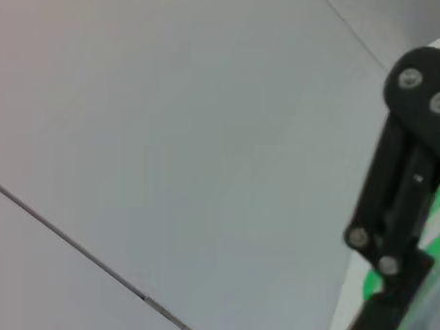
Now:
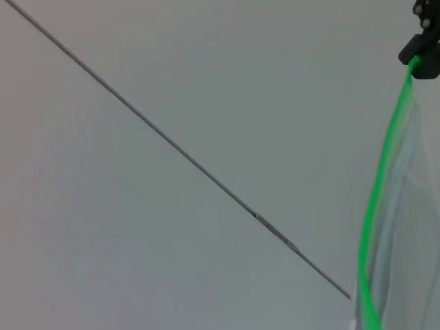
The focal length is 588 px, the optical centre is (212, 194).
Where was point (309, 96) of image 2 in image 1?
[206, 159]
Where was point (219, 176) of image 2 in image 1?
[100, 257]
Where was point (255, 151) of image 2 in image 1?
[145, 224]
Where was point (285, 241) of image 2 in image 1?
[181, 326]
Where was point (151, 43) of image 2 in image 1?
[17, 105]
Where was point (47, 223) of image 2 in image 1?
out of view
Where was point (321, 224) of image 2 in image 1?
[221, 302]
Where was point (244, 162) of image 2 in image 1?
[131, 238]
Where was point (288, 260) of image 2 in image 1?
out of view
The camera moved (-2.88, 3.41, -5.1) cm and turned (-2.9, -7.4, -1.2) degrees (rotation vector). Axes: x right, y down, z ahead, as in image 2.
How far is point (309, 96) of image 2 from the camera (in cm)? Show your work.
Same point in image 1: (206, 159)
Lens distortion: small
Without the rotation = (206, 159) rotated by (2.9, 7.4, 1.2) degrees = (283, 129)
Parallax in y = 129 - 96 = 33 px
Pixels from centre = 129 - 194 = -65 px
Depth = (focal length * move down - pixels from centre * move ahead) / parallax = (588 * 3.41 - (-65) * (-5.1)) / 33 = (2005.08 - 331.5) / 33 = 1673.58 / 33 = 50.7 cm
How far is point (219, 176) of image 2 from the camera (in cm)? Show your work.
Same point in image 1: (100, 257)
Lens distortion: small
Without the rotation = (100, 257) rotated by (2.9, 7.4, 1.2) degrees = (177, 225)
Parallax in y = 225 - 176 = 49 px
Pixels from centre = 225 - 194 = 31 px
Depth = (focal length * move down - pixels from centre * move ahead) / parallax = (588 * 3.41 - 31 * (-5.1)) / 49 = (2005.08 - (-158.1)) / 49 = 2163.18 / 49 = 44.1 cm
